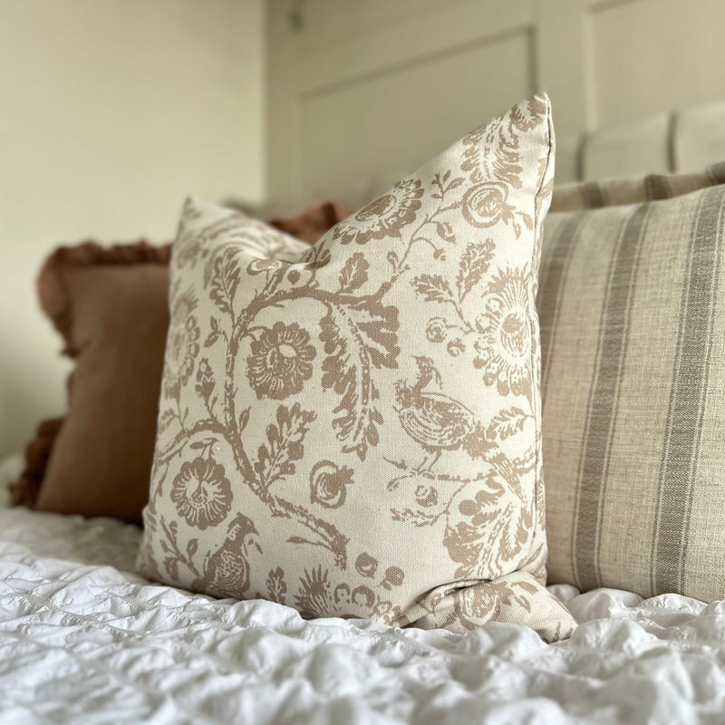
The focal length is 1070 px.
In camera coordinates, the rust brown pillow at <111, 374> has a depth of 136.5 centimeters.
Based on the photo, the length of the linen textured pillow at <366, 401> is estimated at 49.8 centimeters.
